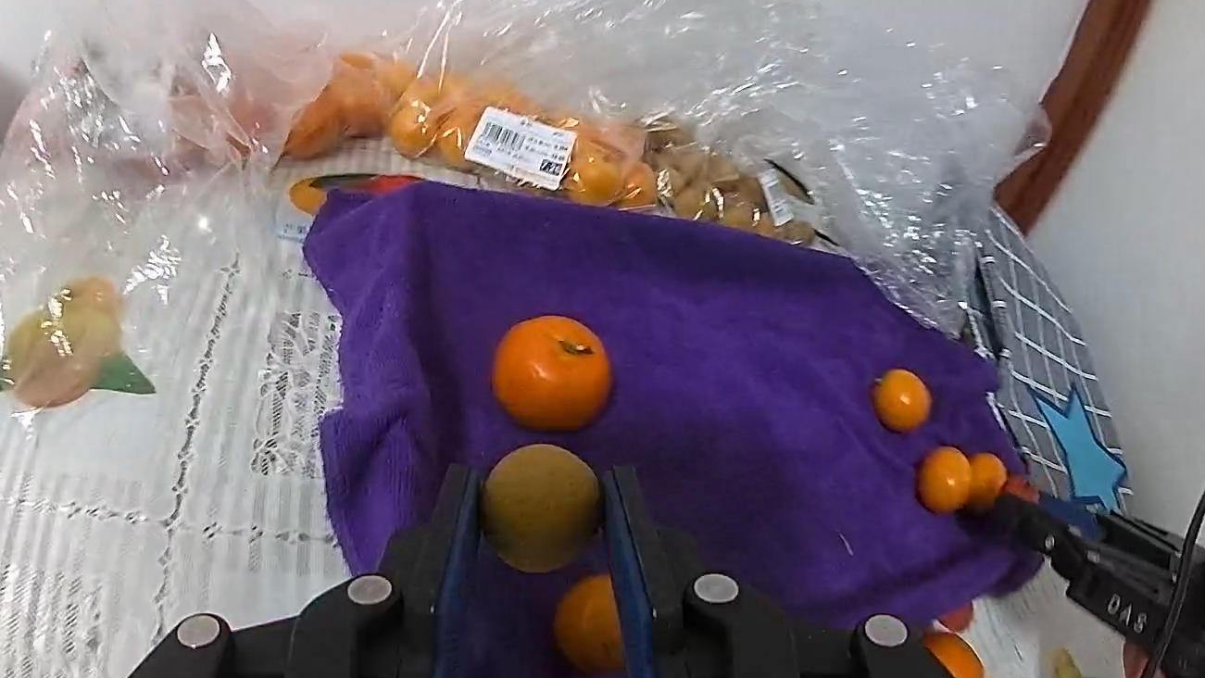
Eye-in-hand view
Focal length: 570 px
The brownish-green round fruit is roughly 26 mm across.
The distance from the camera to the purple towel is 279 mm.
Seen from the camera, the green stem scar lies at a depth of 194 mm.
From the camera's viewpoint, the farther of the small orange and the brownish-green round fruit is the small orange.
